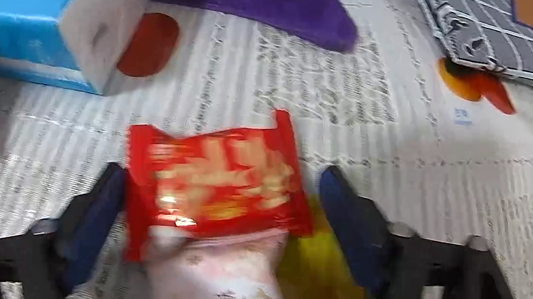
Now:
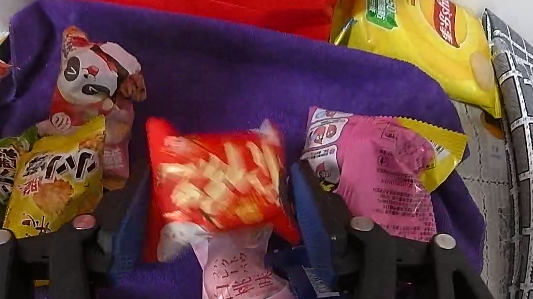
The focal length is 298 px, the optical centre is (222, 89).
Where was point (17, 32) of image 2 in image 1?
out of view
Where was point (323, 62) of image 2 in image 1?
out of view
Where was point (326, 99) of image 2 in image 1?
out of view
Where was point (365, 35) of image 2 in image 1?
out of view
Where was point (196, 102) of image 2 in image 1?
out of view
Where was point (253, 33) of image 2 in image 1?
out of view
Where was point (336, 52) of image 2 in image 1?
out of view
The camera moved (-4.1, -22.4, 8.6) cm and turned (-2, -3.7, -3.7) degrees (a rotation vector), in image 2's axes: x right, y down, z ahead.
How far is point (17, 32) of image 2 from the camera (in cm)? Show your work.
In image 1: out of view, so can't triangulate
Depth by eye ≈ 21.4 cm
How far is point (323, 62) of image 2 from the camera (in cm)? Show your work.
In image 1: out of view, so can't triangulate
Depth by eye ≈ 19.7 cm
